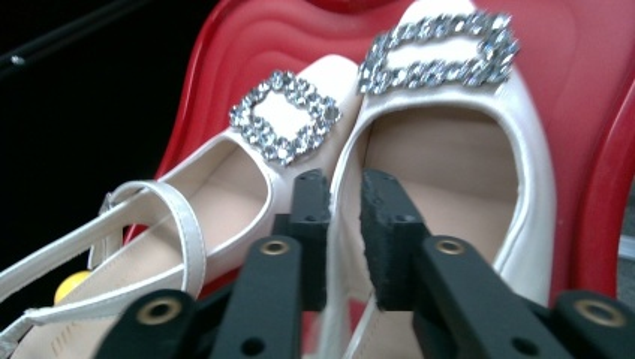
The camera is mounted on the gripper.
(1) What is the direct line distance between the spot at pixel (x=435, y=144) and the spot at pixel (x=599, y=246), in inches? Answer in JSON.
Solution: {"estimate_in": 2.9}
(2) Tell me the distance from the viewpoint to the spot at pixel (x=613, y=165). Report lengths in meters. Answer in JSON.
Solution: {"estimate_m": 0.117}
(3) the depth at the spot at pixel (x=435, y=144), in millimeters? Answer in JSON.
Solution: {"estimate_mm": 161}
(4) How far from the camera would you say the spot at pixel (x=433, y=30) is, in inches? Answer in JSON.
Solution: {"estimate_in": 5.2}
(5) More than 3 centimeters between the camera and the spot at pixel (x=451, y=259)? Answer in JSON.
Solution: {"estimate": true}
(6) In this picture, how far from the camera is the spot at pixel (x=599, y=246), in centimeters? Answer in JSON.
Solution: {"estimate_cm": 11.5}
